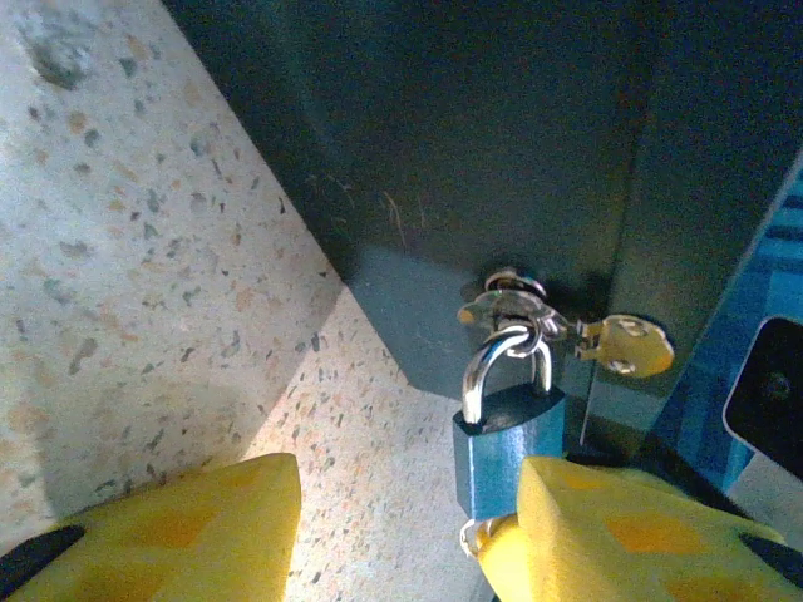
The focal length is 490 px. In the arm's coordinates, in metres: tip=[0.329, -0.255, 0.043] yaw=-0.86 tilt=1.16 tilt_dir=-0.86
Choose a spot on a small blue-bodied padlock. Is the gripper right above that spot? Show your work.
Small blue-bodied padlock: at (508, 433)
Where the gripper would land: (273, 432)
Error right in the picture ≈ 0.015 m
Error up in the picture ≈ 0.005 m
Picture right, in the arm's axes = (cos(yaw), sin(yaw)) = (cos(-0.86), sin(-0.86)) = (0.652, -0.758)
Picture up, in the arm's axes = (-sin(yaw), cos(yaw)) = (0.758, 0.652)
Move = error right · picture right + error up · picture up = 0.015 · (0.652, -0.758) + 0.005 · (0.758, 0.652) = (0.014, -0.008) m
New position = tip + move = (0.329, -0.255) + (0.014, -0.008) = (0.343, -0.263) m
Distance to move = √(0.014² + (-0.008)²) = 0.016 m
Lined up (within 0.02 m)? 0.016 < 0.02, so yes
